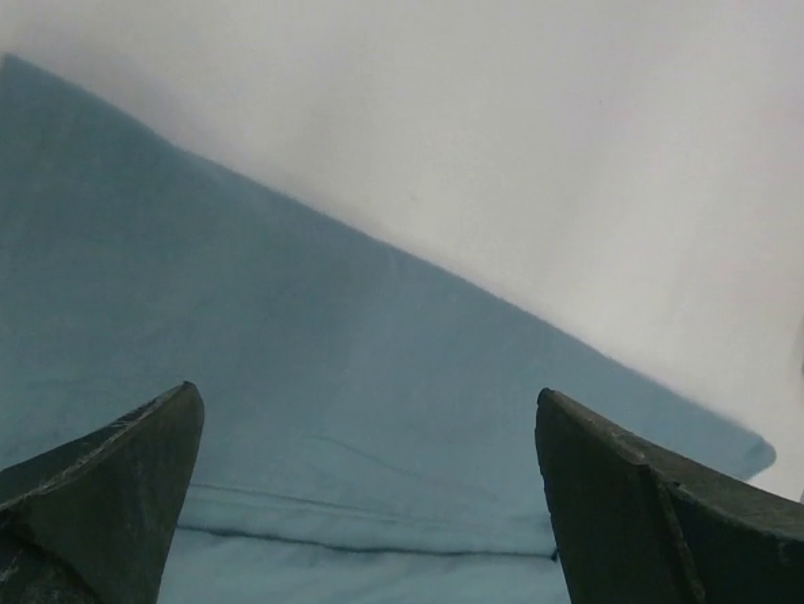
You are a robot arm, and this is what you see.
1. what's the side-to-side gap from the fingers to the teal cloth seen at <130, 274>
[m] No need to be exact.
It comes to 0.09 metres left.
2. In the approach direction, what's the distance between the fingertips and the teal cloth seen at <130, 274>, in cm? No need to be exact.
7 centimetres.
